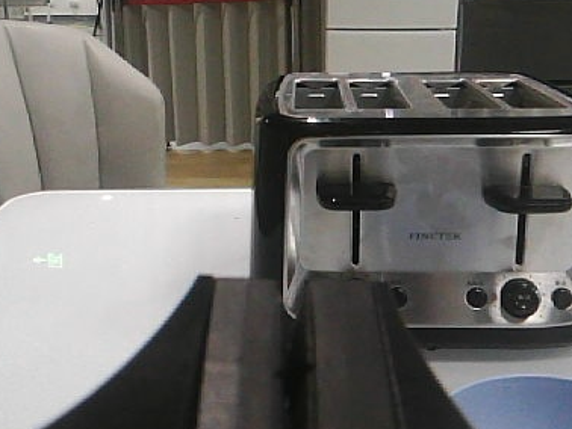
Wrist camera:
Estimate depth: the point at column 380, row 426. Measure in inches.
3.3 in
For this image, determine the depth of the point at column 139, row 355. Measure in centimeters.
9.4 cm
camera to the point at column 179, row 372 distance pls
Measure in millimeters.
90 mm
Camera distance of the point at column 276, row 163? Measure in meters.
0.505 m
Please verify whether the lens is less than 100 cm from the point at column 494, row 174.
Yep
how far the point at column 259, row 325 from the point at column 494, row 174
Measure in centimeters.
42.7 cm
